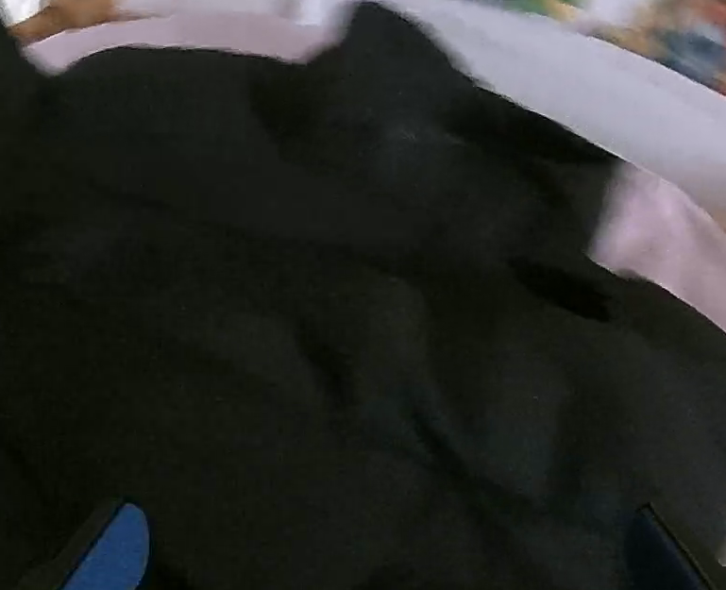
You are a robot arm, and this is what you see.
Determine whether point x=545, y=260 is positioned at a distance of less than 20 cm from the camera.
no
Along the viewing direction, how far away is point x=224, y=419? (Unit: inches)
9.2 in
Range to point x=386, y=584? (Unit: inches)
8.1 in
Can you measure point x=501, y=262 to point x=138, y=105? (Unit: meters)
0.256 m
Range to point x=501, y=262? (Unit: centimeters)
34.1 cm
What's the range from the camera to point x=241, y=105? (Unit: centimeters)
37.3 cm
